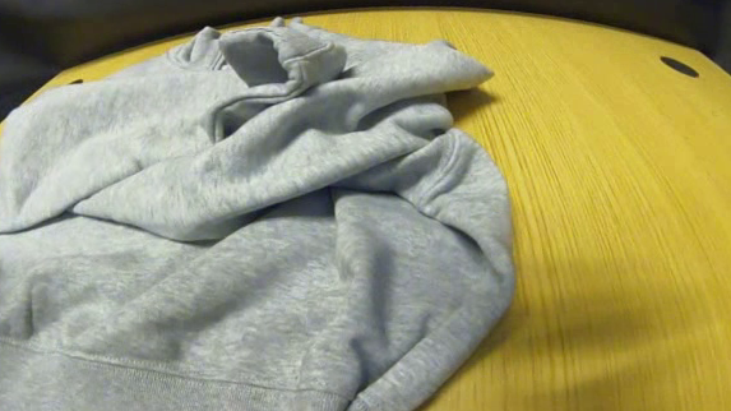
distance from camera to pixel x=661, y=286?
6.8 inches or so.
How far apart, point to point, are pixel x=78, y=377 and the hem @ x=149, y=409?
Roughly 1.9 inches in a straight line.
If I'm looking through this camera, how far away is the hem @ x=149, y=409?
Around 5.3 inches.
Need depth of pixel x=327, y=391 from the camera.
That's 5.3 inches.
If you measured straight from pixel x=327, y=391 to pixel x=627, y=255 with a ruler, what would you get?
I get 6.9 inches.
Give the depth of pixel x=78, y=377 relative to the camera.
It's roughly 5.7 inches from the lens.
Tell me the distance from the viewpoint to pixel x=627, y=255.
Maybe 7.5 inches.
Tell me the depth offset from pixel x=399, y=366 to pixel x=425, y=275.
About 1.4 inches.
